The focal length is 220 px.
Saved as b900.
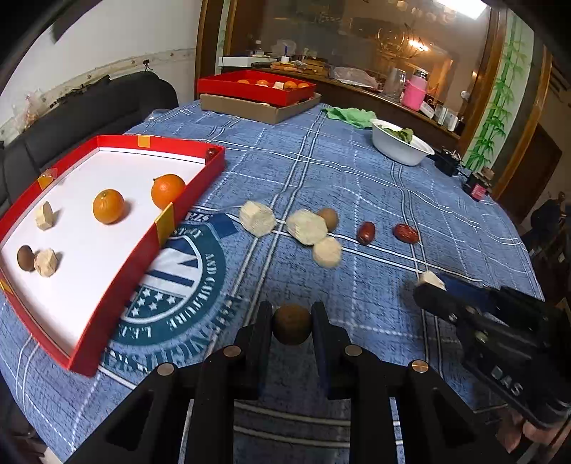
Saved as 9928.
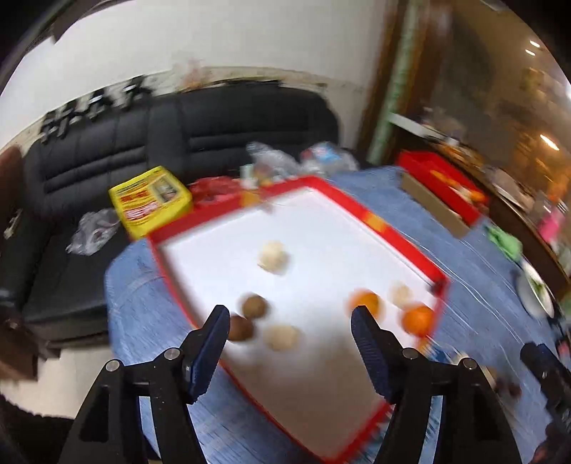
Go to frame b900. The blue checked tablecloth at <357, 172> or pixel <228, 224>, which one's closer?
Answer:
Pixel <228, 224>
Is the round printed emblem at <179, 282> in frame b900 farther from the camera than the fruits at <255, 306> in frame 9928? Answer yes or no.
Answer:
No
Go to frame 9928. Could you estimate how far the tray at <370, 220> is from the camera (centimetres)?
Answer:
~29.3 cm
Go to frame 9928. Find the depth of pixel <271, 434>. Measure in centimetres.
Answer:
~12.0 cm
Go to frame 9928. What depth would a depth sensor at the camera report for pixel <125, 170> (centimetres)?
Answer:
~72.3 cm
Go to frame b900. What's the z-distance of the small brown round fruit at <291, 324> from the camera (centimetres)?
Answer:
~10.4 cm
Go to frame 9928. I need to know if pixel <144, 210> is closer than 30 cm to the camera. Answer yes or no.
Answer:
No
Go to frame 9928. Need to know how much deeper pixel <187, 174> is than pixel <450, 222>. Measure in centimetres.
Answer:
~49.8 cm
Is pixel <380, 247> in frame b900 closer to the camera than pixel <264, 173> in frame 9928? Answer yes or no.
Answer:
Yes
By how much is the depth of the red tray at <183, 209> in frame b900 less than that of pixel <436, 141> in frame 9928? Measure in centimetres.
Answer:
58.6 cm
